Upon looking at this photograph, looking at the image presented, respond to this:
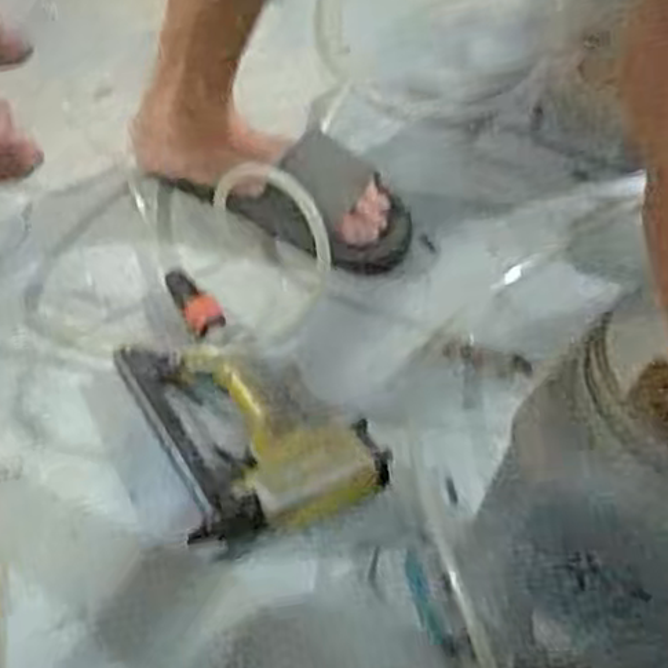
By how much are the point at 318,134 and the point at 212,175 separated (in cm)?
12.9

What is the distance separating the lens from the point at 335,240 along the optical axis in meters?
0.856

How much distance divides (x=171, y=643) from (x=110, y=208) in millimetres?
427

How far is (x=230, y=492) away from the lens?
65.5 centimetres

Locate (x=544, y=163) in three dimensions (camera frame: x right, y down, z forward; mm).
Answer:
(187, -155, 943)

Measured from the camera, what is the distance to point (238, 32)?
0.767 metres

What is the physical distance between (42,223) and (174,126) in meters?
0.157

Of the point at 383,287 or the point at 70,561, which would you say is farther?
the point at 383,287

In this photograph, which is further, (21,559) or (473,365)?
(473,365)

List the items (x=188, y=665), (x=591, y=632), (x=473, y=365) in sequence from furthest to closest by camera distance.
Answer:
(x=473, y=365), (x=188, y=665), (x=591, y=632)

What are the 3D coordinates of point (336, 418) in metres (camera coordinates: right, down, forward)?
(0.000, 0.062, 0.728)

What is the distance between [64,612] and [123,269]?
0.329 metres

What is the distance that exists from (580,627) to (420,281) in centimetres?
39.2

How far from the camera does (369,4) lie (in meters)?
1.161

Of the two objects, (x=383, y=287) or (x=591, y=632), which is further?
(x=383, y=287)

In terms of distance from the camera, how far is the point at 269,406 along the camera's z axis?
71.2 cm

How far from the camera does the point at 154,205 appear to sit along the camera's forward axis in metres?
0.884

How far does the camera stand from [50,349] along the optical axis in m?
0.772

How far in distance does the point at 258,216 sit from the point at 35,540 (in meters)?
0.351

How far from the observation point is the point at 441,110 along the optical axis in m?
1.004

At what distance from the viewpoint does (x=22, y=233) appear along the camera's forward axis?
0.859 m

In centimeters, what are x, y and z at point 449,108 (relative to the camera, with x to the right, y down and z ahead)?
(10.9, -22.3, 100.6)

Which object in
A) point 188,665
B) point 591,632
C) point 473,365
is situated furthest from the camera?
point 473,365
